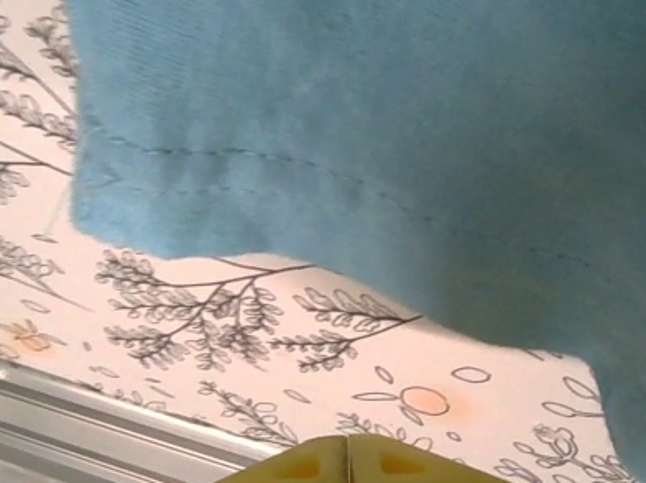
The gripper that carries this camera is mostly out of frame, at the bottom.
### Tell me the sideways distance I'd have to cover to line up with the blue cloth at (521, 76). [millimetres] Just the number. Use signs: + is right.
18

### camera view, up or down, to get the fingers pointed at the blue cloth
up

